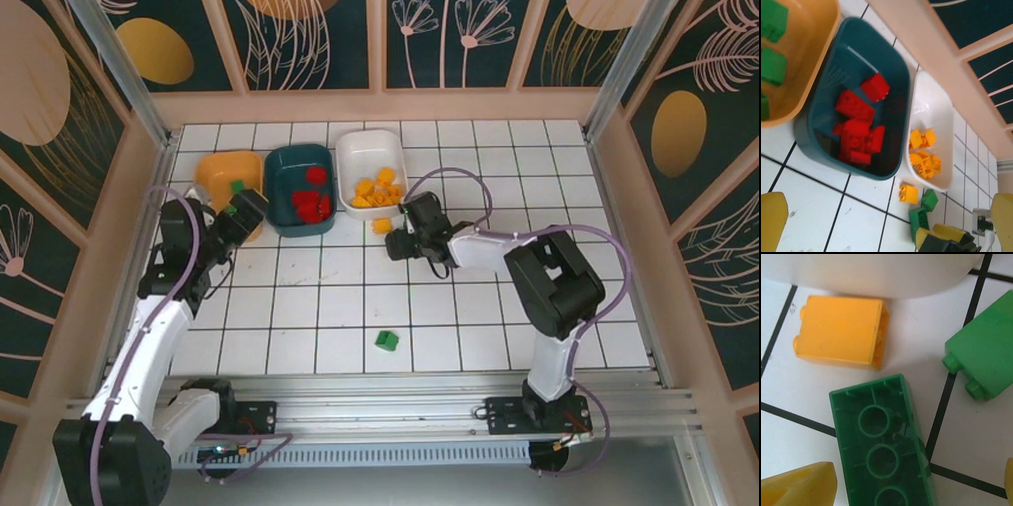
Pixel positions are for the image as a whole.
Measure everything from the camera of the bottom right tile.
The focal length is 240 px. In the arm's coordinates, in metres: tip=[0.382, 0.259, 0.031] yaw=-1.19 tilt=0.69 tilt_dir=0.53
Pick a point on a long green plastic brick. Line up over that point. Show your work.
Long green plastic brick: pixel (883, 460)
Where the gripper would land: (920, 470)
Gap right in the image ≈ -0.016 m
Gap up in the image ≈ 0.004 m
Image right, in the arm's axes = (cos(yaw), sin(yaw)) = (cos(-1.19), sin(-1.19)) = (0.372, -0.928)
Image up, in the arm's axes = (-sin(yaw), cos(yaw)) = (0.928, 0.372)
Move = gap right × image right + gap up × image up = -0.016 × (0.372, -0.928) + 0.004 × (0.928, 0.372) = (-0.002, 0.016) m
New position = tip + move = (0.382, 0.259) + (-0.002, 0.016) = (0.380, 0.275) m
Length of the move = √((-0.002)² + 0.016²) = 0.016 m
Lined up before the move (within 0.02 m)? 0.016 < 0.02, so yes
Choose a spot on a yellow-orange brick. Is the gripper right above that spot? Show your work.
Yellow-orange brick: pixel (840, 332)
Where the gripper would land: (920, 470)
Gap right in the image ≈ -0.035 m
Gap up in the image ≈ 0.061 m
Image right, in the arm's axes = (cos(yaw), sin(yaw)) = (cos(-1.19), sin(-1.19)) = (0.372, -0.928)
Image up, in the arm's axes = (-sin(yaw), cos(yaw)) = (0.928, 0.372)
Move = gap right × image right + gap up × image up = -0.035 × (0.372, -0.928) + 0.061 × (0.928, 0.372) = (0.044, 0.055) m
New position = tip + move = (0.382, 0.259) + (0.044, 0.055) = (0.426, 0.314) m
Length of the move = √(0.044² + 0.055²) = 0.070 m
Lined up (within 0.02 m)? 0.070 ≥ 0.02, so no
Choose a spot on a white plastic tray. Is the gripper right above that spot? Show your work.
White plastic tray: pixel (859, 265)
Where the gripper would land: (920, 470)
Gap right in the image ≈ -0.018 m
Gap up in the image ≈ 0.076 m
Image right, in the arm's axes = (cos(yaw), sin(yaw)) = (cos(-1.19), sin(-1.19)) = (0.372, -0.928)
Image up, in the arm's axes = (-sin(yaw), cos(yaw)) = (0.928, 0.372)
Move = gap right × image right + gap up × image up = -0.018 × (0.372, -0.928) + 0.076 × (0.928, 0.372) = (0.064, 0.045) m
New position = tip + move = (0.382, 0.259) + (0.064, 0.045) = (0.446, 0.304) m
Length of the move = √(0.064² + 0.045²) = 0.078 m
Lined up (within 0.02 m)? 0.078 ≥ 0.02, so no
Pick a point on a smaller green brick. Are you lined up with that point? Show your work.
Smaller green brick: pixel (1002, 344)
Where the gripper would land: (920, 470)
Gap right in the image ≈ 0.037 m
Gap up in the image ≈ 0.051 m
Image right, in the arm's axes = (cos(yaw), sin(yaw)) = (cos(-1.19), sin(-1.19)) = (0.372, -0.928)
Image up, in the arm's axes = (-sin(yaw), cos(yaw)) = (0.928, 0.372)
Move = gap right × image right + gap up × image up = 0.037 × (0.372, -0.928) + 0.051 × (0.928, 0.372) = (0.061, -0.015) m
New position = tip + move = (0.382, 0.259) + (0.061, -0.015) = (0.443, 0.244) m
Length of the move = √(0.061² + (-0.015)²) = 0.063 m
Lined up (within 0.02 m)? 0.063 ≥ 0.02, so no
